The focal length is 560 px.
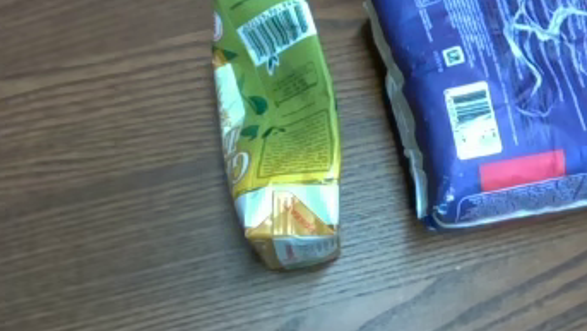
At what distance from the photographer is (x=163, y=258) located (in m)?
0.274

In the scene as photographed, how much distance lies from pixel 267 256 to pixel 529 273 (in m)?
0.133

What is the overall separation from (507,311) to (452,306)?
0.027m

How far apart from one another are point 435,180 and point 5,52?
0.241 metres

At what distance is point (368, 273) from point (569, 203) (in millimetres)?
100

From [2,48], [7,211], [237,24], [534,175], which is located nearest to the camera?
[534,175]

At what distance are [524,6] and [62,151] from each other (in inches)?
9.26

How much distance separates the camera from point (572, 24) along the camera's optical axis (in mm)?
240

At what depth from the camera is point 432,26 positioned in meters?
0.251

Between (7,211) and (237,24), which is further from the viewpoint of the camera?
(7,211)

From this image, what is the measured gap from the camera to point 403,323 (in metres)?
0.260

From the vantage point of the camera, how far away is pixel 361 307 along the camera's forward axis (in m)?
0.263

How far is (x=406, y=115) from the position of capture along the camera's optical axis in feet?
0.862

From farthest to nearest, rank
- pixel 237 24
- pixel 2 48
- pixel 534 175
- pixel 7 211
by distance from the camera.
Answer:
1. pixel 2 48
2. pixel 7 211
3. pixel 237 24
4. pixel 534 175

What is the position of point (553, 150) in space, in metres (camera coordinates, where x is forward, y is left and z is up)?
(0.229, -0.111, 0.007)

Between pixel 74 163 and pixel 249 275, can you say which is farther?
pixel 74 163

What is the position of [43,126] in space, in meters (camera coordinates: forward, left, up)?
(0.301, 0.129, 0.020)

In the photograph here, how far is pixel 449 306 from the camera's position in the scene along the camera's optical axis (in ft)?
0.859

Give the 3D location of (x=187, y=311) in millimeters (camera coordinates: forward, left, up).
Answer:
(264, 50, -69)

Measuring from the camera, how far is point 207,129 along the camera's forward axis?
29.8 centimetres

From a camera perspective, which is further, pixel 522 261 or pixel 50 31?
pixel 50 31

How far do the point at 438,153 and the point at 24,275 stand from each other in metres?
0.203

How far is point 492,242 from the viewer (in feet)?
0.894
